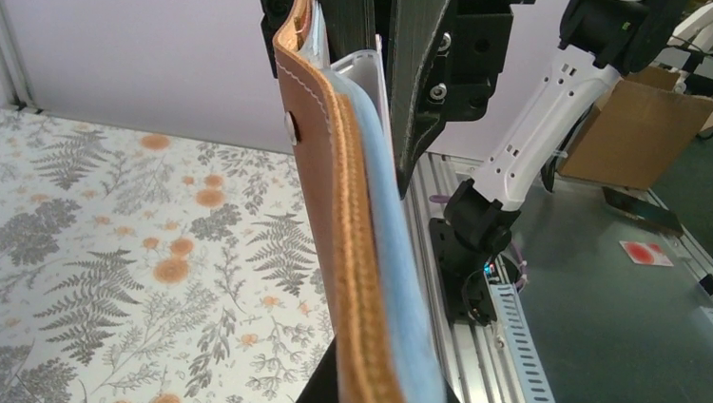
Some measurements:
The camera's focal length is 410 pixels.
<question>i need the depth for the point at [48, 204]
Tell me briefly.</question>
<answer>The point at [48, 204] sits about 0.569m away.</answer>
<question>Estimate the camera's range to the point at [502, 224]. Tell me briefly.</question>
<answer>It's 0.511m away.</answer>
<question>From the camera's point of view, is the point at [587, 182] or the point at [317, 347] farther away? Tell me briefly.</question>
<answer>That's the point at [587, 182].</answer>
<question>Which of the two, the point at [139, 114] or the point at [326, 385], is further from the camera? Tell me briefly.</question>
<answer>The point at [139, 114] is further away.</answer>
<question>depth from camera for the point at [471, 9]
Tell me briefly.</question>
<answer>The camera is 0.167m from the point at [471, 9].</answer>
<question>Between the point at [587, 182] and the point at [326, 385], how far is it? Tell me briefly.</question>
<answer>They're about 0.983m apart.</answer>
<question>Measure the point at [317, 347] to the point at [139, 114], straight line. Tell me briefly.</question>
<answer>About 0.587m.</answer>
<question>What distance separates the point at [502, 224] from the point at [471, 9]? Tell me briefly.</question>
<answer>Roughly 0.386m in a straight line.</answer>
